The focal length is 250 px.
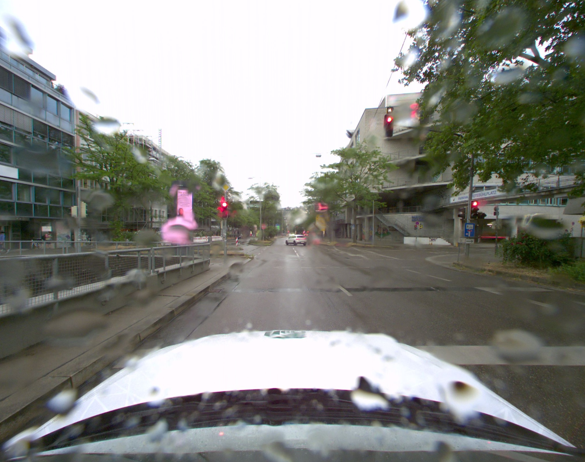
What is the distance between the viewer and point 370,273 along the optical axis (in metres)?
10.2

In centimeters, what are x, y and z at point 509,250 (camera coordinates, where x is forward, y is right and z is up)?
(1052, 868, -79)

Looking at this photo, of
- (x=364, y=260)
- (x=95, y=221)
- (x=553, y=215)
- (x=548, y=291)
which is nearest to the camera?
(x=548, y=291)

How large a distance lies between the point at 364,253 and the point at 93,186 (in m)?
33.3

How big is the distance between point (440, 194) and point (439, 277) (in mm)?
35739

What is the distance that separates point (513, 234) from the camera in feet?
35.7

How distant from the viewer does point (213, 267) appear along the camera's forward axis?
10.7 m

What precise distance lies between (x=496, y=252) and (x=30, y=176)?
117ft

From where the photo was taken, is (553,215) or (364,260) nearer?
(364,260)

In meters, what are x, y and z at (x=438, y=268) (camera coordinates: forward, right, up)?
(12.06, 6.77, -1.72)

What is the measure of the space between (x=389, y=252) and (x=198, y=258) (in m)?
18.2

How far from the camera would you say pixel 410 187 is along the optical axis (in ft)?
132

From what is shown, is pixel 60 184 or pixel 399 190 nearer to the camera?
pixel 60 184

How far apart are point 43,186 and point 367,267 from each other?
100 ft

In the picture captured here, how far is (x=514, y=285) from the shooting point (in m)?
7.87

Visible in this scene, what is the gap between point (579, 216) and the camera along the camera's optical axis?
7.60 metres

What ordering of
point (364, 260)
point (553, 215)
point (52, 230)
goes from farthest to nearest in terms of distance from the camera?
1. point (553, 215)
2. point (52, 230)
3. point (364, 260)

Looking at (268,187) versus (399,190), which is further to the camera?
(268,187)

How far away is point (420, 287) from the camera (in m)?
7.43

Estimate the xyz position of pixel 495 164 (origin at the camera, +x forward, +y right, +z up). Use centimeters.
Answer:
(1559, 1201, 388)

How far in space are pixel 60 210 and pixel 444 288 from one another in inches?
1352

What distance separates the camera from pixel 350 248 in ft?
99.2

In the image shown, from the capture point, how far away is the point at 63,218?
85.2 feet
